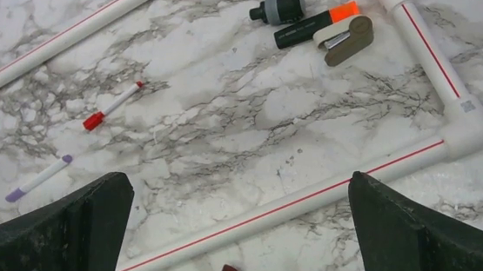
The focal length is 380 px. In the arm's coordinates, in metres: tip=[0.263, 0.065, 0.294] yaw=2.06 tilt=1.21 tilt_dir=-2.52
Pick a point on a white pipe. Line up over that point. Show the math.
White pipe: at (425, 153)
Where the gripper would land: (338, 225)
Error right in the picture ≈ 0.092 m
Error up in the picture ≈ 0.064 m
Picture right, in the arm's axes = (cos(yaw), sin(yaw)) = (cos(2.06), sin(2.06)) = (-0.470, 0.883)
Picture up, in the arm's axes = (-sin(yaw), cos(yaw)) = (-0.883, -0.470)
Move = error right * picture right + error up * picture up = 0.092 * (-0.470, 0.883) + 0.064 * (-0.883, -0.470) = (-0.100, 0.051) m
Goal = tip + move = (0.263, 0.065) + (-0.100, 0.051) = (0.163, 0.116) m
Length of the move = sqrt((-0.100)^2 + 0.051^2) = 0.112 m
Lined up before the move (within 0.02 m)? 0.112 >= 0.02, so no
